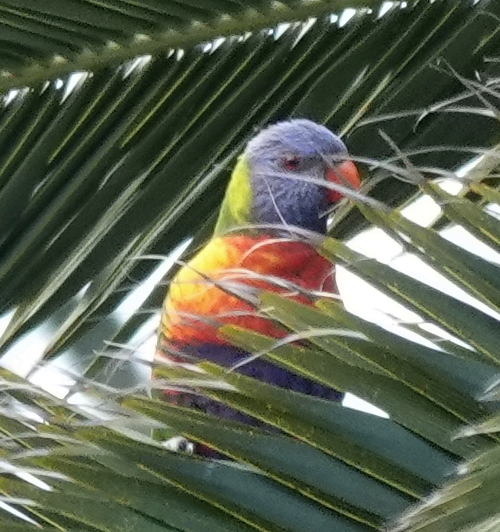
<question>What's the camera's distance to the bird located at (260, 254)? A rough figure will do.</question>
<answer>59 centimetres</answer>
